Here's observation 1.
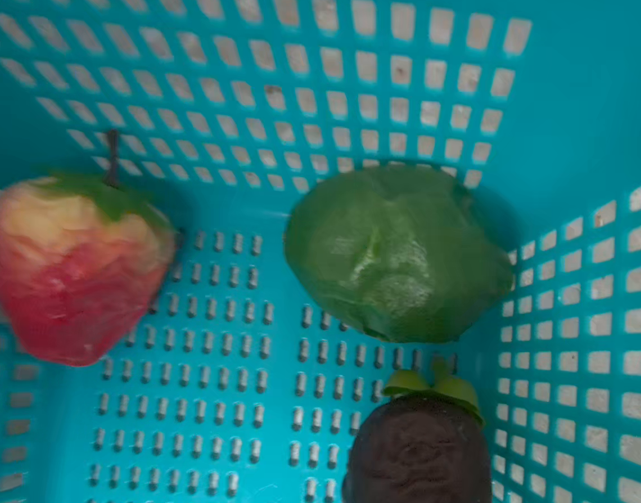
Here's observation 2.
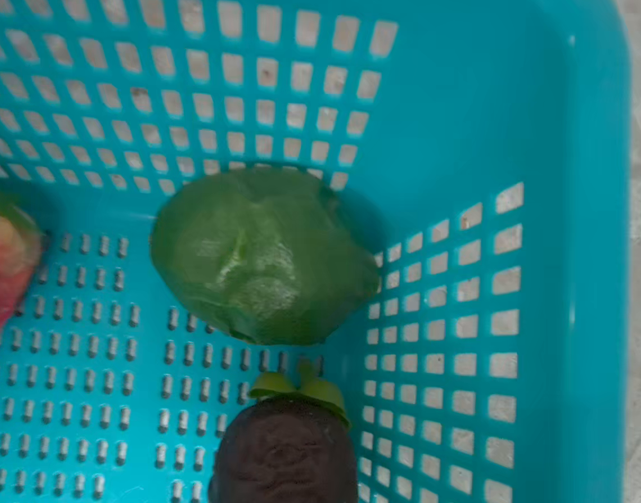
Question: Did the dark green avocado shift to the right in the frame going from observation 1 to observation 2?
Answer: no

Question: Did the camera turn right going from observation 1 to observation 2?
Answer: yes

